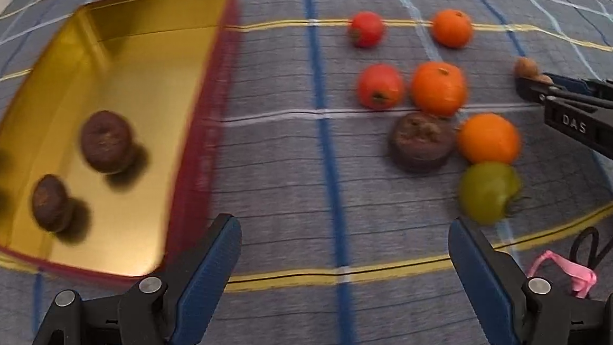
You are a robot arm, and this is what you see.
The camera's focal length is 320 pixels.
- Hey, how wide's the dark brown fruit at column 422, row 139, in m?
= 0.038
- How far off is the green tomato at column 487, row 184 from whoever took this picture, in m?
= 0.165
